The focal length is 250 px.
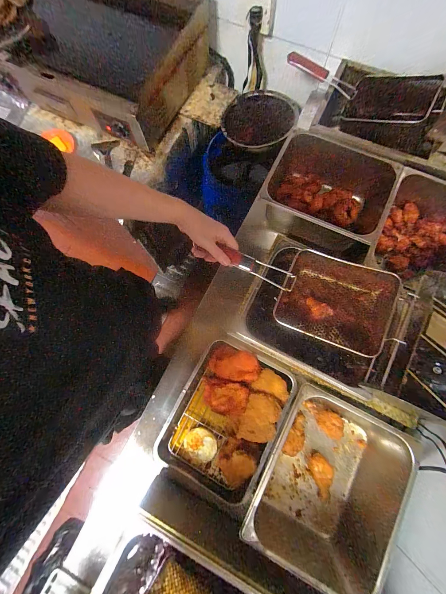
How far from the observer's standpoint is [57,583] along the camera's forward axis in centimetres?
60.6

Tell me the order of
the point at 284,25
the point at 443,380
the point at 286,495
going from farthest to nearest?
the point at 284,25 → the point at 286,495 → the point at 443,380

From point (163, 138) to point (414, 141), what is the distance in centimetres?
75.2

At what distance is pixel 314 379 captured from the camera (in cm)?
54.1

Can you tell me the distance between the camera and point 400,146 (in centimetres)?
67.1

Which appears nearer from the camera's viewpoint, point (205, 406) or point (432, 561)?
point (432, 561)

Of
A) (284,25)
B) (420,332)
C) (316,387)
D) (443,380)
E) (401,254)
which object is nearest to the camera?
(443,380)

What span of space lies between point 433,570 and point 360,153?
0.899 m

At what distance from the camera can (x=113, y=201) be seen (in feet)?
1.506

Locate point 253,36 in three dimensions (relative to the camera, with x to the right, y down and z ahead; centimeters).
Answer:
(10.3, -88.5, 85.4)

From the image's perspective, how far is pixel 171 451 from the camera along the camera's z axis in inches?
25.01

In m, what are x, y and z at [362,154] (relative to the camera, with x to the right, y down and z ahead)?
(0.388, -0.396, 0.696)

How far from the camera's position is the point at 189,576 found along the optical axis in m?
0.455

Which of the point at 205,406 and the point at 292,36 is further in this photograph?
the point at 292,36

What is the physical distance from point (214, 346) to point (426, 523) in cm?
53.7

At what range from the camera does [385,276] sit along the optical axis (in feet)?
1.933

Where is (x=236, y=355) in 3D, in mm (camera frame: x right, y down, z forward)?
(37, 156, 667)

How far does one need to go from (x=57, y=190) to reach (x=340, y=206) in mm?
752

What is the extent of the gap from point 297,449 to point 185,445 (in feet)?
0.894

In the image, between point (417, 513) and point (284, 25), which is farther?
point (284, 25)

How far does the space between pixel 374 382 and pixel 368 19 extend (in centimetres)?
106.0

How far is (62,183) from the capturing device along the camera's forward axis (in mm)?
355

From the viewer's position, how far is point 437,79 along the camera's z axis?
668mm
